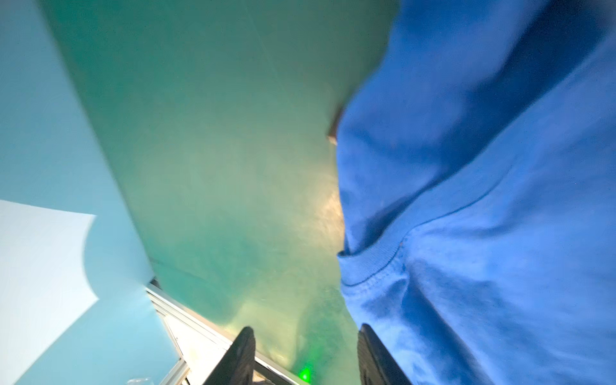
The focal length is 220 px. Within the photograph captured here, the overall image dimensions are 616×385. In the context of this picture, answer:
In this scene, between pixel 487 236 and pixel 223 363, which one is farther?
pixel 487 236

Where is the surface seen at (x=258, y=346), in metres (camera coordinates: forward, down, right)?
(0.321, 0.201, -0.069)

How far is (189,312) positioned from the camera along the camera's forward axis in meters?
0.380

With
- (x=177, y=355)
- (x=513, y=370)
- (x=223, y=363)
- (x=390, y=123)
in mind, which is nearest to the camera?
(x=223, y=363)

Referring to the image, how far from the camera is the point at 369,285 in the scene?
0.131 meters

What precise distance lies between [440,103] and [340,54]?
46mm

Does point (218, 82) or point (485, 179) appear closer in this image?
point (485, 179)

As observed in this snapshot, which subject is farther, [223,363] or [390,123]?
[390,123]

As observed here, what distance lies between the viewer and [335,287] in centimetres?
17.5

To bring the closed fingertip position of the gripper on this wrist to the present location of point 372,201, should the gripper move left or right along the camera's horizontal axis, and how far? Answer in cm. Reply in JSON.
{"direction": "right", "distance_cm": 3.6}

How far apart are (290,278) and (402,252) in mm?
109

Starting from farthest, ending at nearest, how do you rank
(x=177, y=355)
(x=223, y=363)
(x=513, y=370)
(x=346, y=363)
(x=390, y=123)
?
(x=177, y=355), (x=346, y=363), (x=513, y=370), (x=390, y=123), (x=223, y=363)

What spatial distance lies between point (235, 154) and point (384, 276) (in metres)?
0.122

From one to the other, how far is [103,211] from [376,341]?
345 millimetres

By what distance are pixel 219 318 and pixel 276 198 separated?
270mm

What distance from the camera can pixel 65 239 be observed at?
0.256 m

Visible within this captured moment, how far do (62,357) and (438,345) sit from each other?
479 millimetres

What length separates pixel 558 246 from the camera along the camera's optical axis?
0.288 ft

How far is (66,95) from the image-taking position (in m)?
0.205

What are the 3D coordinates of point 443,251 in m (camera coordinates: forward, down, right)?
(0.112, 0.024, 0.072)

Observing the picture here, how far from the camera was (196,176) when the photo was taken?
0.185 m

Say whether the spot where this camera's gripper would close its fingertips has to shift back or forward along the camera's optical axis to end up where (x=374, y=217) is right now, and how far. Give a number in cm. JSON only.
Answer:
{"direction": "forward", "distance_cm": 2.2}

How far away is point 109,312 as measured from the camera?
345 millimetres

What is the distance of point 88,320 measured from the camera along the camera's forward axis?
1.044 feet

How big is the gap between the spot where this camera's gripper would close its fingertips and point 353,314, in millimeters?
63

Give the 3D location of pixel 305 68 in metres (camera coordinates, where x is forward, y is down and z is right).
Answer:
(0.104, -0.060, 0.000)

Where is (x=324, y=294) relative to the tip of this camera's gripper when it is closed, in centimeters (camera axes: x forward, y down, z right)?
(9.2, 2.4, 1.7)
